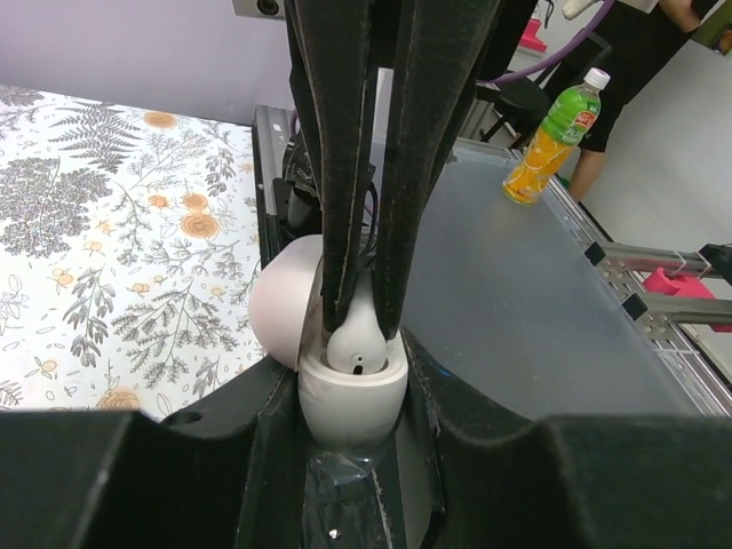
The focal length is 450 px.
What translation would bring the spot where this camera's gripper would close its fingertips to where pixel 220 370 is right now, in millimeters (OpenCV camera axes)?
(-115, 59, 231)

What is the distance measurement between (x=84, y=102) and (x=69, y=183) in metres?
0.177

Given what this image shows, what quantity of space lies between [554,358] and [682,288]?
1.177 feet

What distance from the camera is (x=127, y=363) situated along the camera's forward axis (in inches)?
14.15

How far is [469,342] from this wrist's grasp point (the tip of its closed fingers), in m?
0.373

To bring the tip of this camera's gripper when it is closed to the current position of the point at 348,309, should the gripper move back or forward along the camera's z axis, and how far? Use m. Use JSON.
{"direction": "back", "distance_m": 0.055}

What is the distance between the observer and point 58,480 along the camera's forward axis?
3.0 centimetres

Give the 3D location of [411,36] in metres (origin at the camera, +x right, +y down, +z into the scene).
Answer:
(0.009, -0.039, 0.072)

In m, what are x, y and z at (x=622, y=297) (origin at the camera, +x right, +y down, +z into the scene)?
(0.390, 0.028, 0.652)

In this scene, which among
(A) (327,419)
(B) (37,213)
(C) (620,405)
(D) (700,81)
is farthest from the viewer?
(D) (700,81)

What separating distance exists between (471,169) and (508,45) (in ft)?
2.311

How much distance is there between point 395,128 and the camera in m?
0.078

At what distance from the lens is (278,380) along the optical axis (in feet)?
0.314

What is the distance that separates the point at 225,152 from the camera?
0.601 metres

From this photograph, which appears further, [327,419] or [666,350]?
[666,350]

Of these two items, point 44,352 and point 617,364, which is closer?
point 44,352

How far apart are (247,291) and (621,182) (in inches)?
91.70

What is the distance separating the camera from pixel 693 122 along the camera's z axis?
1900mm

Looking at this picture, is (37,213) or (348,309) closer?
(348,309)

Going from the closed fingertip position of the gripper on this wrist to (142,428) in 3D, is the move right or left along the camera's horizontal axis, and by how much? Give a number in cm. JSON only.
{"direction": "left", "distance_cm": 1.7}

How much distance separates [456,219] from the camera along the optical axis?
663 millimetres

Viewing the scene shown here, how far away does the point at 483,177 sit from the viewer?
2.570 feet

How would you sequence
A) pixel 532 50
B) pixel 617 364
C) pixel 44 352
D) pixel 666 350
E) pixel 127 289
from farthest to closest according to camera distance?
pixel 532 50, pixel 666 350, pixel 617 364, pixel 127 289, pixel 44 352

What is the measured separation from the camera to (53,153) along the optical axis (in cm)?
49.9

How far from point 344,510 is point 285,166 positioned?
305mm

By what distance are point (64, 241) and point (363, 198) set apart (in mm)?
437

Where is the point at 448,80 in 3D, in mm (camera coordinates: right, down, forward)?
(15, -33, 74)
